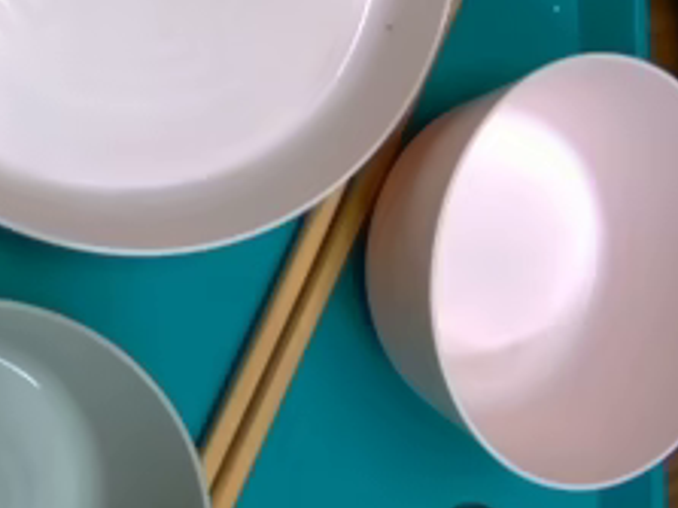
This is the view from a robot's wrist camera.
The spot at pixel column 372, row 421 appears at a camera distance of 31 cm.
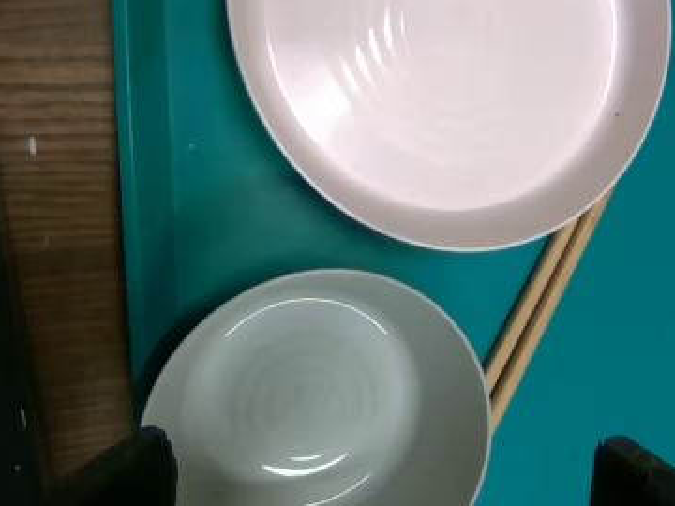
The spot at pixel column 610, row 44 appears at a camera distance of 26 cm.
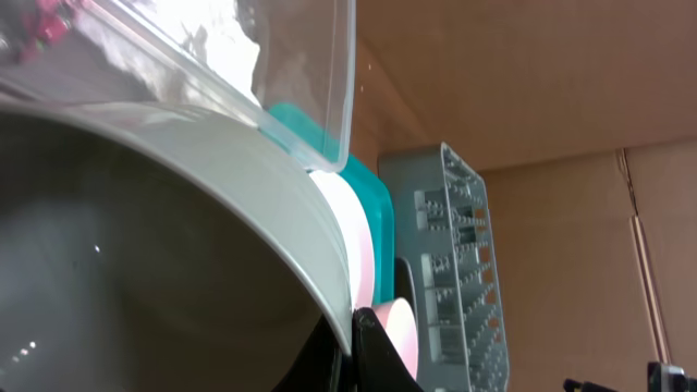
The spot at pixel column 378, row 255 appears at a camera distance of 51 cm.
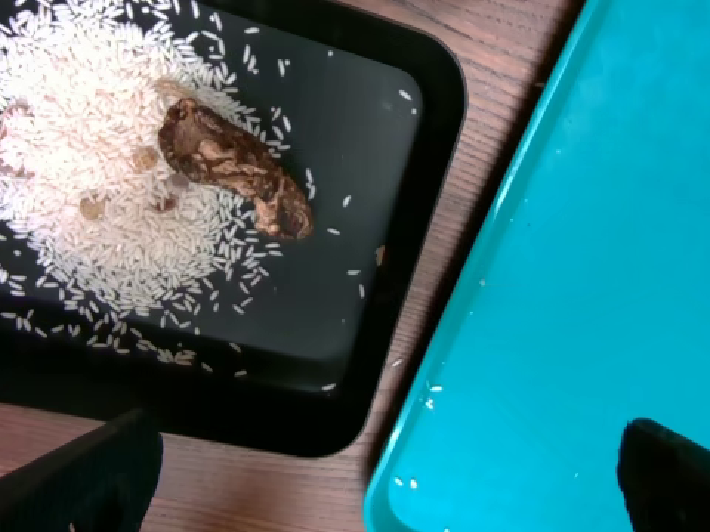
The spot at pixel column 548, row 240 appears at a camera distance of 23 cm.
